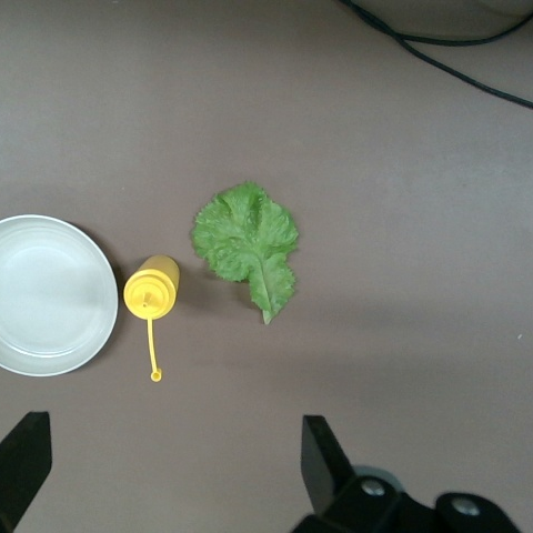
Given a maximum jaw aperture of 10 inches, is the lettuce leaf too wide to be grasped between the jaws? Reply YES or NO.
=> NO
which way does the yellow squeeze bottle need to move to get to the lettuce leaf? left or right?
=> right
